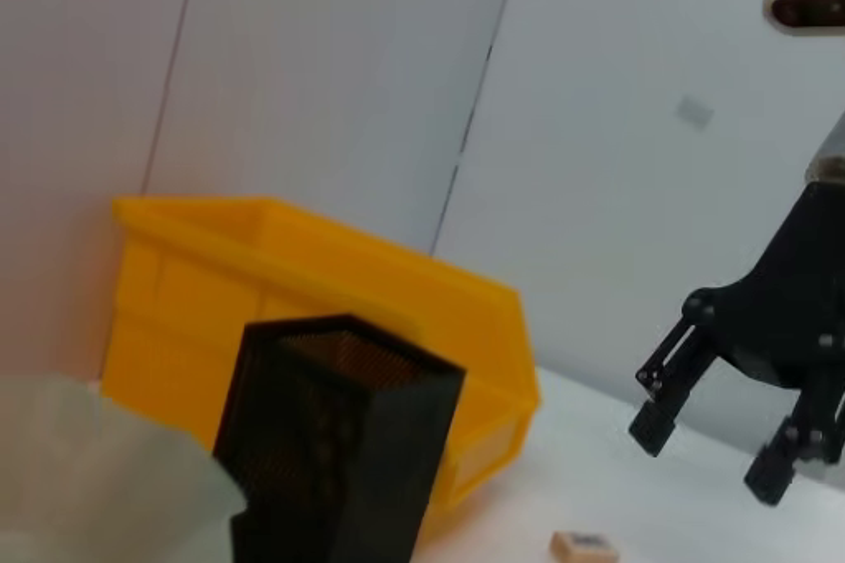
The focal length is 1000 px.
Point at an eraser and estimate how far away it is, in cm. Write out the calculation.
Location: (581, 552)
Edge pixels: (552, 552), (616, 552)
Apparent span = 616 − 552 = 64 px
True span ≈ 3.5 cm
Distance = focal length × true span ÷ apparent span = 1000 × 3.5 ÷ 64 = 54.7 cm
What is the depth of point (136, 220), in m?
0.518
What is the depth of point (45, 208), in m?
0.509
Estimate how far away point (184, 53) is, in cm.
56.6
